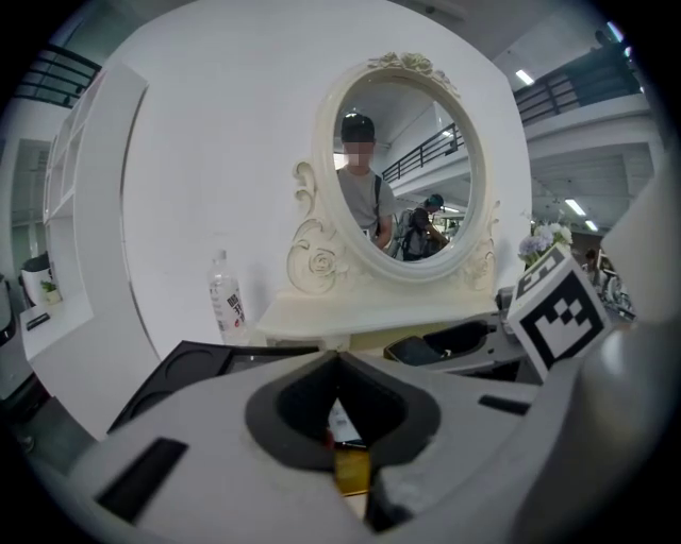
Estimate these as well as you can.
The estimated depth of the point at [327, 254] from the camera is 361 mm.
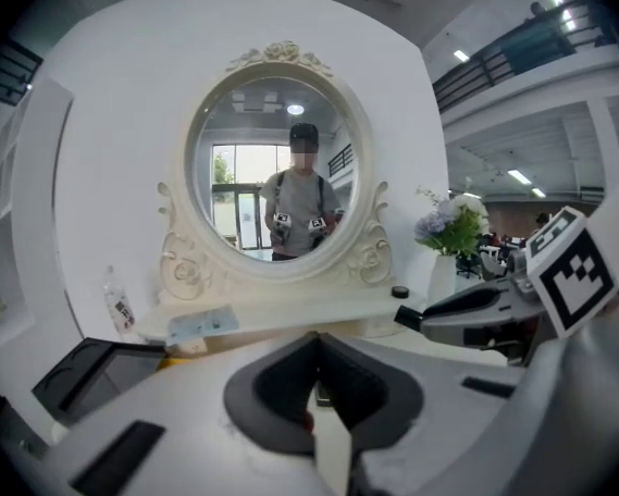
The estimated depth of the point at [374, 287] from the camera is 477 mm.
